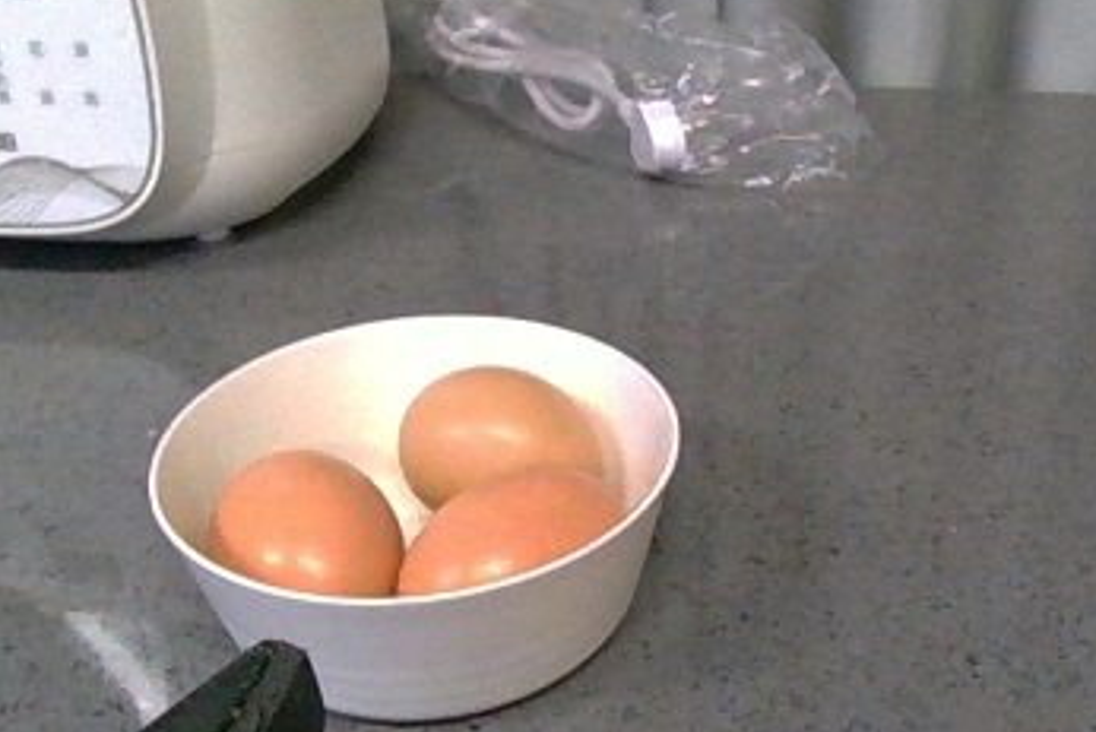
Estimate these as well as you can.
> Please check if the round white bowl at [473, 651]'s width goes beyond 0.06 m.
1: Yes 2: No
1
